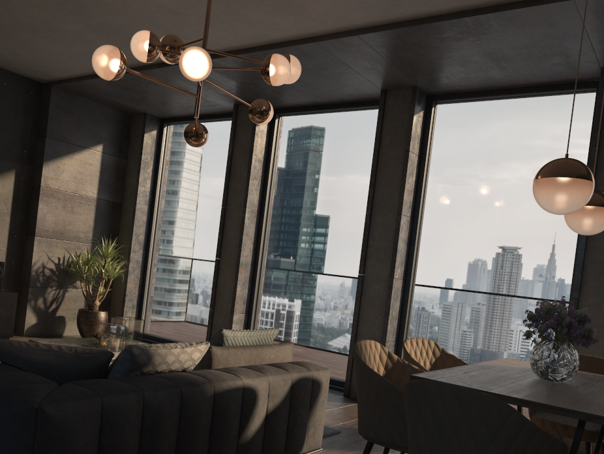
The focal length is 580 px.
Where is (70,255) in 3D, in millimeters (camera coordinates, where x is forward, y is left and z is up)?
(7085, 2868, -355)

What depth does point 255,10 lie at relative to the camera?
4.50 m

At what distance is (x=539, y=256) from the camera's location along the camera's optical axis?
197 inches

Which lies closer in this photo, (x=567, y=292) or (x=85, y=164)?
(x=567, y=292)

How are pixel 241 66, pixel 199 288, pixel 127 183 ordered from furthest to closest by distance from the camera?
pixel 127 183
pixel 199 288
pixel 241 66

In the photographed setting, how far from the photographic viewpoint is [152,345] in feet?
8.62

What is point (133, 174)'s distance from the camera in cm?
780

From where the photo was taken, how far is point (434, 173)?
223 inches

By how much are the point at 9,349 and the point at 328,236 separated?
13.7ft

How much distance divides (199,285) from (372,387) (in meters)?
4.88

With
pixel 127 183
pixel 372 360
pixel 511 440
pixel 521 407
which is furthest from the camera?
pixel 127 183

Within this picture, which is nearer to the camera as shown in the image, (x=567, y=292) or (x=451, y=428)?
(x=451, y=428)

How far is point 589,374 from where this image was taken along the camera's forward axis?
318cm

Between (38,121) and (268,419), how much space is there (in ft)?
18.3

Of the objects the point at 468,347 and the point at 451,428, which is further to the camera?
the point at 468,347

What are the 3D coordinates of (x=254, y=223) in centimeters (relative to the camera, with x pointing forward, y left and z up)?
(668, 55, 3)

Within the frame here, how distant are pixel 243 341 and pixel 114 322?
6.49 feet

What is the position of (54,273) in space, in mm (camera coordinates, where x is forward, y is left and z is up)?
(7055, 3069, -572)

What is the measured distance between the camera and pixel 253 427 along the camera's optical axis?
9.33 ft

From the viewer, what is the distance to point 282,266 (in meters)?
6.52

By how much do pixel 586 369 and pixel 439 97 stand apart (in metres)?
3.01

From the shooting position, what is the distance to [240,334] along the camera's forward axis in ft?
10.7

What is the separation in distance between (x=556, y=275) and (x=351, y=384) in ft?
6.89
